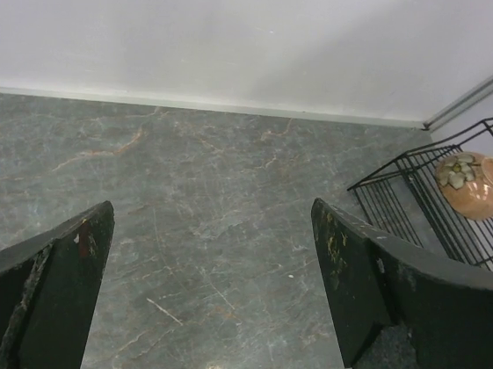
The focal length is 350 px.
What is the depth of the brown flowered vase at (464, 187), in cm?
63.3
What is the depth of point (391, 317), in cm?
8.5
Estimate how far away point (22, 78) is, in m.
0.625
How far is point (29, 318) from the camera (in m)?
0.079
